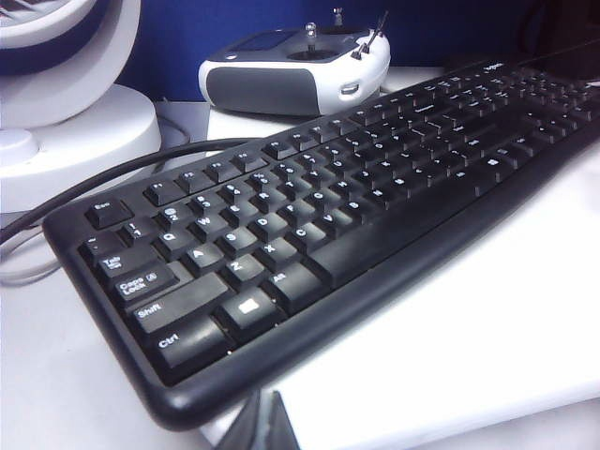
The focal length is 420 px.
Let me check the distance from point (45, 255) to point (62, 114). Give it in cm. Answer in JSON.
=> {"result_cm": 12.2}
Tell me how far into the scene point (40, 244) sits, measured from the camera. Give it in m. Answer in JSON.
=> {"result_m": 0.309}
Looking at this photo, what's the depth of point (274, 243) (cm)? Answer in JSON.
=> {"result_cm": 20.4}
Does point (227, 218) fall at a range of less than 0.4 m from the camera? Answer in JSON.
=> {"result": true}
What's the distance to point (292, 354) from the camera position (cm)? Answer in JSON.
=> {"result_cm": 16.9}
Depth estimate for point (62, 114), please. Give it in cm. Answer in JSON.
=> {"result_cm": 34.8}
